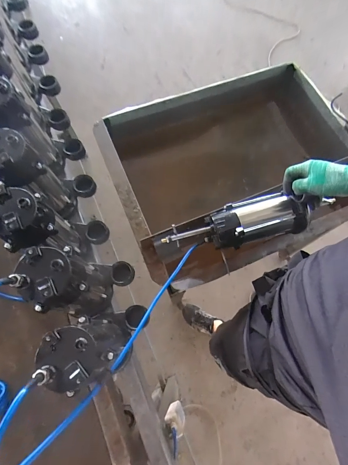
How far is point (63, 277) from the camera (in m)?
0.433
